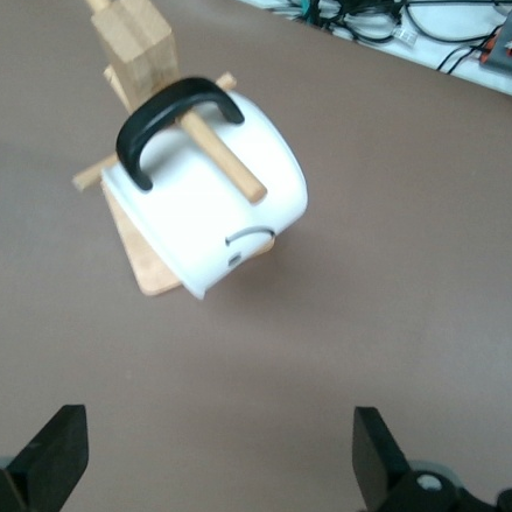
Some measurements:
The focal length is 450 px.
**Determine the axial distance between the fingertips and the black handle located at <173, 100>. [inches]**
2in

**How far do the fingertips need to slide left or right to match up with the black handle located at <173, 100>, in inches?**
left: 1in

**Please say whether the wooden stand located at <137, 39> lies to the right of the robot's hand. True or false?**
false

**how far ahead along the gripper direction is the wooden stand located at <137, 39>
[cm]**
4cm

